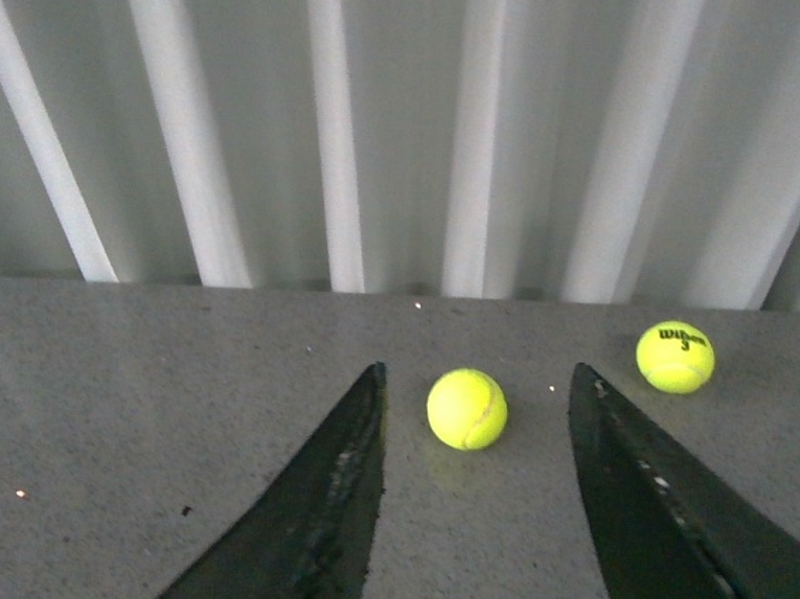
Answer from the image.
The camera's distance to the ball at pixel (466, 404) comes out to 457 millimetres.
The span of the ball at pixel (466, 404) from edge to edge is 67 millimetres.
